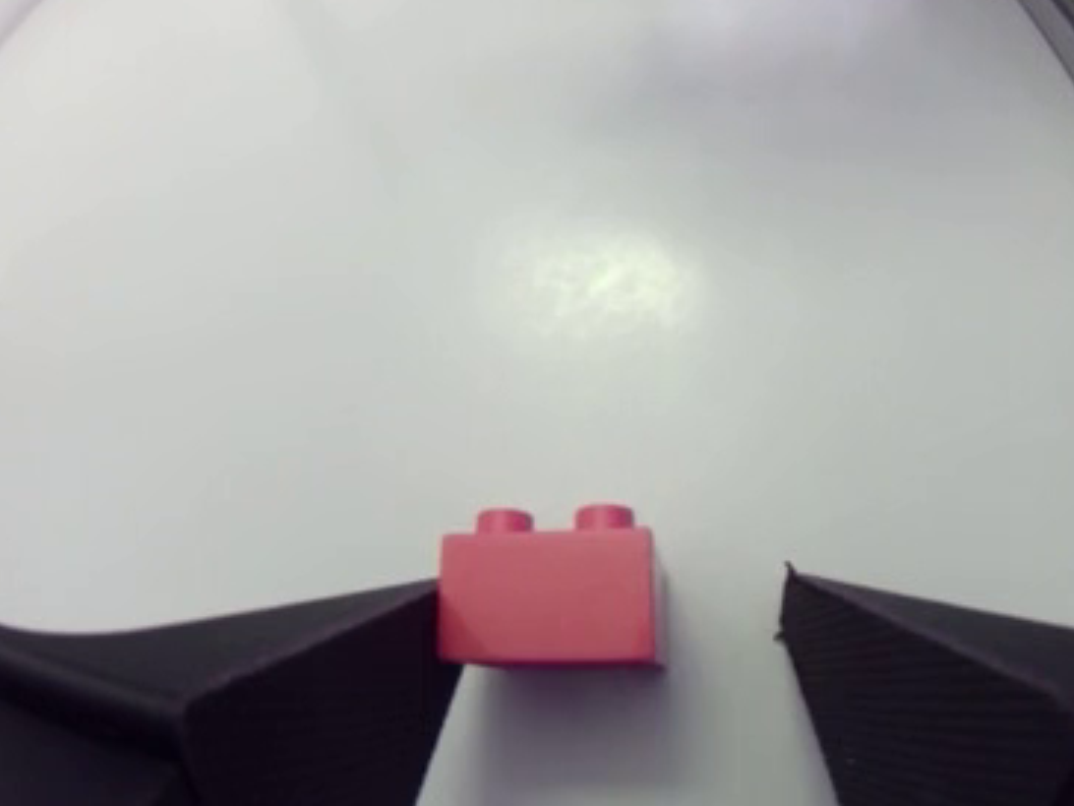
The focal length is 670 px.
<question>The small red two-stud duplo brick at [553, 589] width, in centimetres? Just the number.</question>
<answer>2.0</answer>
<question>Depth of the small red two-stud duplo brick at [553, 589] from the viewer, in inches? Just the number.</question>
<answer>3.7</answer>
